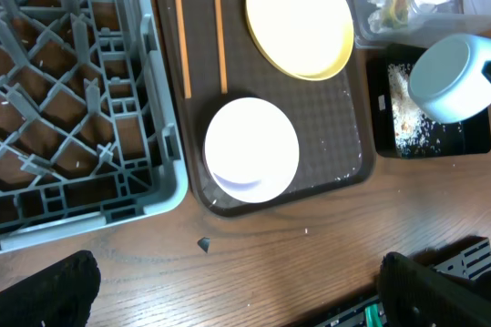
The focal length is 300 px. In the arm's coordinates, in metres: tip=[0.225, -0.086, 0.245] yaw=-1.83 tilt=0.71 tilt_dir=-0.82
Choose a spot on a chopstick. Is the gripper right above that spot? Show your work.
Chopstick: at (184, 54)
Where the gripper would land: (136, 219)
Offset right in the picture ≈ 0.044 m
Offset up in the picture ≈ 0.197 m
Picture right, in the arm's axes = (cos(yaw), sin(yaw)) = (cos(-1.83), sin(-1.83)) = (-0.256, -0.967)
Picture up, in the arm's axes = (-sin(yaw), cos(yaw)) = (0.967, -0.256)
Move = offset right · picture right + offset up · picture up = 0.044 · (-0.256, -0.967) + 0.197 · (0.967, -0.256) = (0.179, -0.093) m
Target = tip + move = (0.225, -0.086) + (0.179, -0.093) = (0.404, -0.179) m
Length of the move = √(0.179² + (-0.093)²) = 0.202 m
Lined up (within 0.02 m)? 0.202 ≥ 0.02, so no
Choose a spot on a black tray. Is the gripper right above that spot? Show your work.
Black tray: at (324, 107)
Where the gripper would land: (136, 219)
Offset right in the picture ≈ 0.261 m
Offset up in the picture ≈ 0.162 m
Picture right, in the arm's axes = (cos(yaw), sin(yaw)) = (cos(-1.83), sin(-1.83)) = (-0.256, -0.967)
Picture up, in the arm's axes = (-sin(yaw), cos(yaw)) = (0.967, -0.256)
Move = offset right · picture right + offset up · picture up = 0.261 · (-0.256, -0.967) + 0.162 · (0.967, -0.256) = (0.090, -0.294) m
Target = tip + move = (0.225, -0.086) + (0.090, -0.294) = (0.315, -0.380) m
Length of the move = √(0.090² + (-0.294)²) = 0.307 m
Lined up (within 0.02 m)? 0.307 ≥ 0.02, so no
